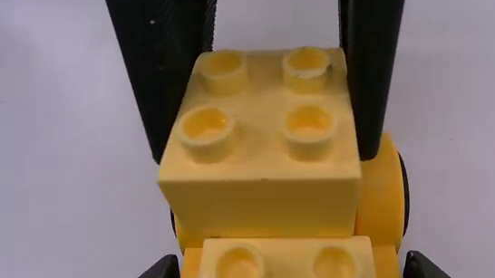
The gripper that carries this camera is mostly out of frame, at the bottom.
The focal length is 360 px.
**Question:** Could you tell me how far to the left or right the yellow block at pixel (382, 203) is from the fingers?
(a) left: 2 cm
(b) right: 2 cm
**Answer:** b

